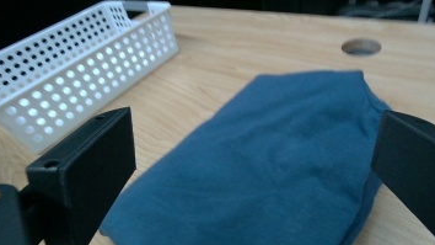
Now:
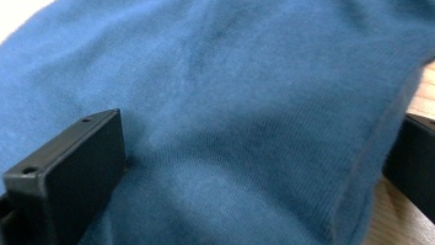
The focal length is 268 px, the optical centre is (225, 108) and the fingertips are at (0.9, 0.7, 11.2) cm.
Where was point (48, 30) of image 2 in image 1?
[222, 126]
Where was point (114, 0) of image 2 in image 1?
[257, 115]
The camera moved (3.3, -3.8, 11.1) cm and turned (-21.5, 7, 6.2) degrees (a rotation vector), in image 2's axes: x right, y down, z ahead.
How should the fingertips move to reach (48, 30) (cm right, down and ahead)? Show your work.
Match in image 1: (222, 126)
Lens distortion: small
Without the rotation = (222, 126) rotated by (21.5, -7, -6.2) degrees = (184, 25)
Shift in x = 184 - 48 = 136 px
Pixels from centre = 184 - 225 = -41 px
Depth = (focal length * move right - pixels from centre * move ahead) / shift = (268 * 3.3 - (-41) * 11.1) / 136 = (884.4 - (-455.1)) / 136 = 1339.5 / 136 = 9.8 cm
Right of the camera = (x - centre x) * depth / focal length = (48 - 225) * 9.8 / 268 = -6.5 cm
Down from the camera = (y - centre y) * depth / focal length = (30 - 108) * 9.8 / 268 = -2.9 cm
From the fingertips = (right, down, depth) - fingertips = (-6.5, -2.9, 9.8) - (0.9, 0.7, 11.2) = (-7.4, -3.6, -1.4) cm
If I closed now, would that point be between the fingertips? no
